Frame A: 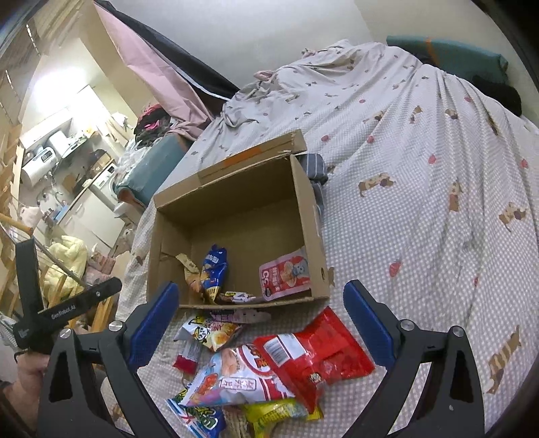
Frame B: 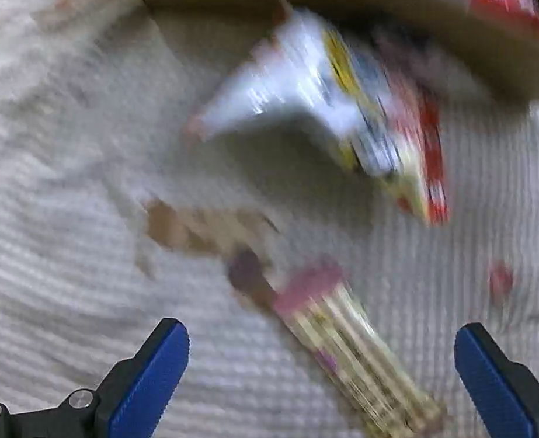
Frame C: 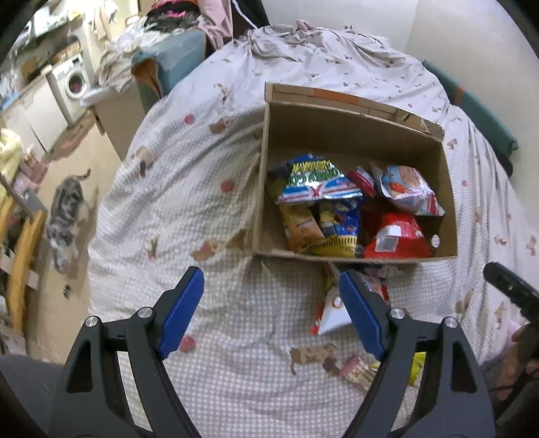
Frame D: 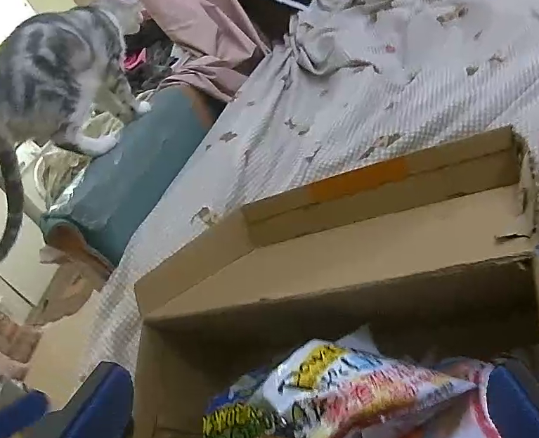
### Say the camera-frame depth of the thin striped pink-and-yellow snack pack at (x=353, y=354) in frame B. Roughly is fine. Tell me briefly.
Roughly 153 mm from the viewpoint.

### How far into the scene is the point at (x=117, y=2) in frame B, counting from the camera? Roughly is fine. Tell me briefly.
I'd say 178 mm.

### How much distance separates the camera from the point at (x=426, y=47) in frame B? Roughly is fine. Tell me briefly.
Approximately 165 mm.

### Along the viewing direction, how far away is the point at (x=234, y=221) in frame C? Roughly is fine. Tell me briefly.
Estimated at 302 mm.

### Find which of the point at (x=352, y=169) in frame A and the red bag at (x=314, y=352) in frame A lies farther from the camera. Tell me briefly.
The point at (x=352, y=169) in frame A, by depth.

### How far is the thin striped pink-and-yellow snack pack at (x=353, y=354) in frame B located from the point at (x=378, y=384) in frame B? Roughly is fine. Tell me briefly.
My estimate is 19 mm.

